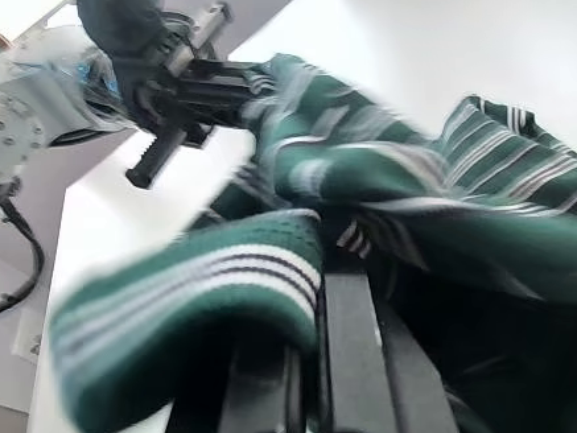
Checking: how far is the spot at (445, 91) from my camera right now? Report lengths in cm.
33.7 cm
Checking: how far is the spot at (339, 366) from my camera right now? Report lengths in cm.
5.8 cm
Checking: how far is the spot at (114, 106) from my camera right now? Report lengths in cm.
27.4 cm
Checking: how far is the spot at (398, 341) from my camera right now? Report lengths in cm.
6.1 cm
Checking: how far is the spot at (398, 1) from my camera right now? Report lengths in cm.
54.8 cm
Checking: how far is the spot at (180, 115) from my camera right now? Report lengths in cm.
24.7 cm
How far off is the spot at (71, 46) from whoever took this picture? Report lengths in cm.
27.0 cm
